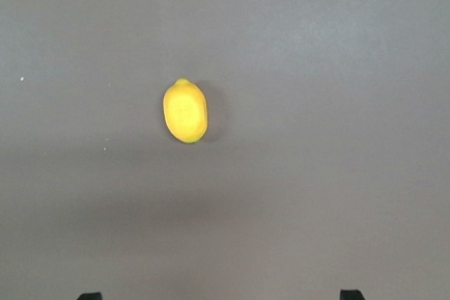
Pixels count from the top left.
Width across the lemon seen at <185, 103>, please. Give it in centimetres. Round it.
6 cm
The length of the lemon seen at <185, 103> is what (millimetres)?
It's about 88 mm long.
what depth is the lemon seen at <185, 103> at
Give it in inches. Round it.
21 in from the camera.
